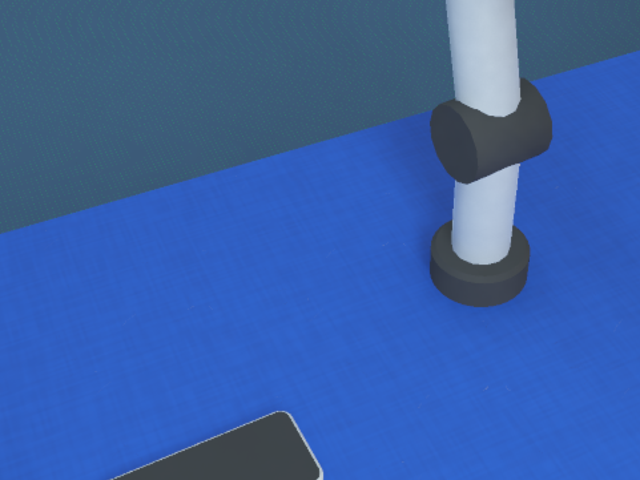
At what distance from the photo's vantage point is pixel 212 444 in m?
0.739

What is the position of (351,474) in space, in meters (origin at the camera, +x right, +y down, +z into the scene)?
(0.022, 0.161, 0.725)

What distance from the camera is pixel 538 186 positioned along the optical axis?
93.8 cm

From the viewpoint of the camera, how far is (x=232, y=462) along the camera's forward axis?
2.387 ft

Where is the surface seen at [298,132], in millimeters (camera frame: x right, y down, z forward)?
(-42, -215, 2081)

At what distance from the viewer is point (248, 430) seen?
747 millimetres

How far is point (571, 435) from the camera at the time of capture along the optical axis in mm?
739

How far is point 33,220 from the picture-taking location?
192.0 centimetres

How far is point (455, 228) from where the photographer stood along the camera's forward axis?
81.3 centimetres

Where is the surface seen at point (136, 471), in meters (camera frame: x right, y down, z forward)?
(-0.124, 0.157, 0.726)

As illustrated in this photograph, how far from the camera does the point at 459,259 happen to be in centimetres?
82.3

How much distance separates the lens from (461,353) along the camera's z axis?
0.799 metres
